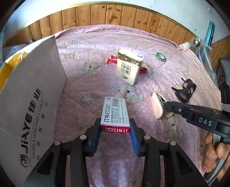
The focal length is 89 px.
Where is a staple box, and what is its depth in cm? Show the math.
Location: (115, 113)
Endpoints: (102, 113), (128, 116)
Size in the image = sqrt((128 - 102)^2 + (116 - 113)^2) = 26 px
Actual size: about 3.6 cm
Depth = focal length * actual size / size in the image = 89 * 3.6 / 26 = 12.3 cm
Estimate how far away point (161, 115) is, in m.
0.149
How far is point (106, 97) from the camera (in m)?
0.157
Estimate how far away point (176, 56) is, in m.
0.385
